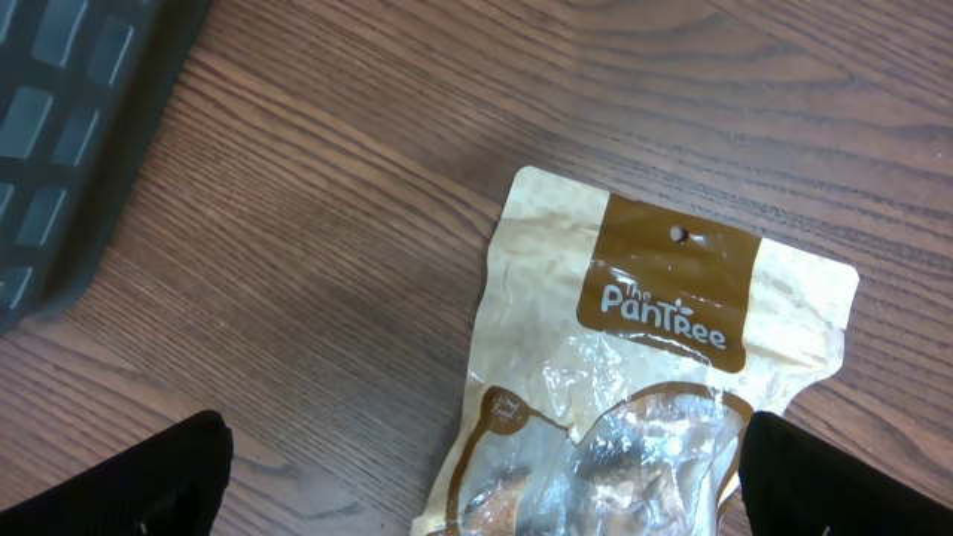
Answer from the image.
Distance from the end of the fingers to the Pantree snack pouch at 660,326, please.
Around 5.0 inches

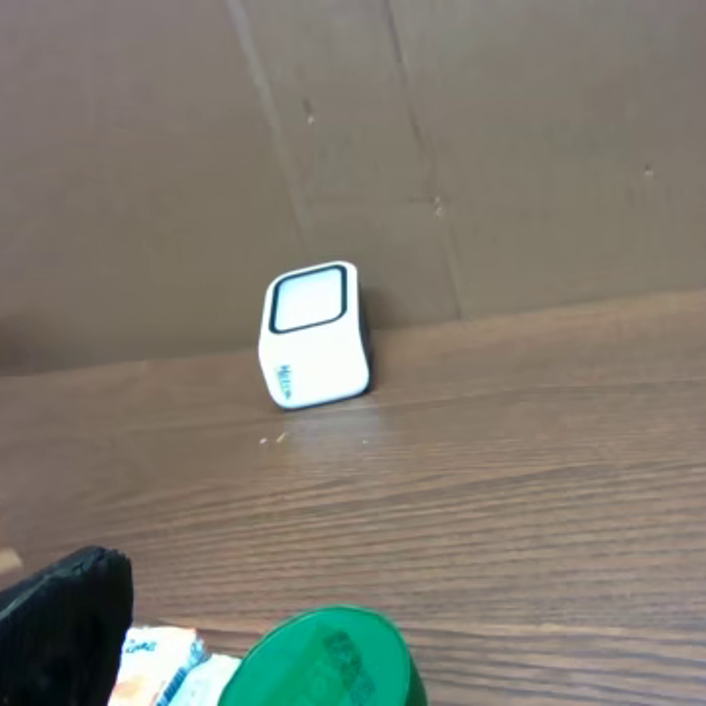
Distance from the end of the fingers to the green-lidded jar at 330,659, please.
Around 5.0 inches

